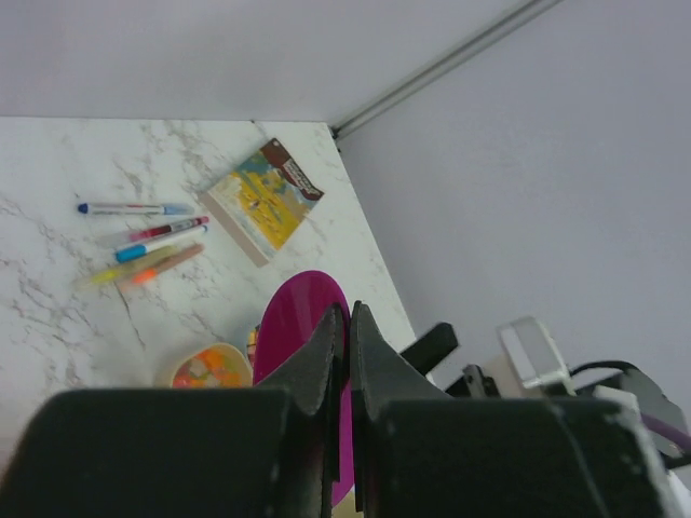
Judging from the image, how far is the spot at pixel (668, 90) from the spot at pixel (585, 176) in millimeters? 160 millimeters
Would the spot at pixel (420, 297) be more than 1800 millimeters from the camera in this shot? no
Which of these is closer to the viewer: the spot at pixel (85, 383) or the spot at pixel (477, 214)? the spot at pixel (85, 383)
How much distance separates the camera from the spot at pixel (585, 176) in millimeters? 708 millimeters
